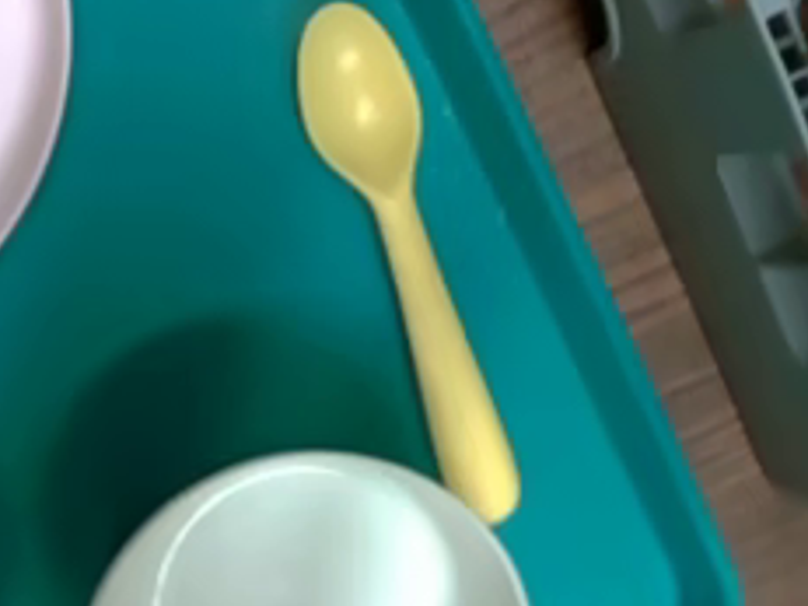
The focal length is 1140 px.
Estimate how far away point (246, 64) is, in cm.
32.8
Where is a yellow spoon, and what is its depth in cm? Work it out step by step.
Position in the image: (358, 113)
Opposite edges: (322, 12), (516, 504)
Apparent span = sqrt((516 - 322)^2 + (504 - 12)^2) = 529 px
Real span: about 15.6 cm
Distance = focal length * real span / apparent span = 1140 * 15.6 / 529 = 33.6 cm
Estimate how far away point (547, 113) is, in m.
0.344
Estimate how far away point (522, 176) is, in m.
0.334
